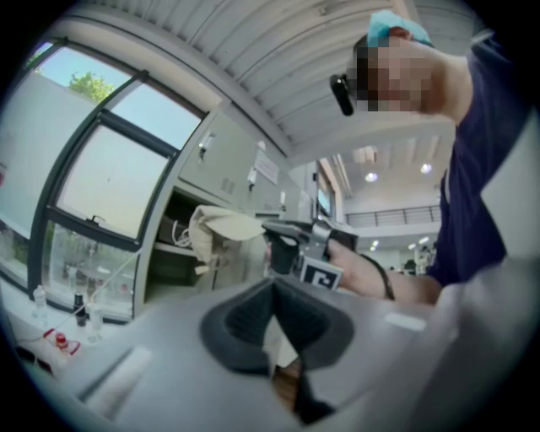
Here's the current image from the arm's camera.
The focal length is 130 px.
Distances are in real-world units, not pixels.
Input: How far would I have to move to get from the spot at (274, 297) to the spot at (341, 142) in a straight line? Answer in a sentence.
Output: The segment joining the spot at (274, 297) and the spot at (341, 142) has a length of 184.3 cm.
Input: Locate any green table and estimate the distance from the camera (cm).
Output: I can't spot any green table.
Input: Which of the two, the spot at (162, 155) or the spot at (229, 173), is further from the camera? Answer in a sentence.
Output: Between the spot at (162, 155) and the spot at (229, 173), the object deeper in the scene is the spot at (162, 155).
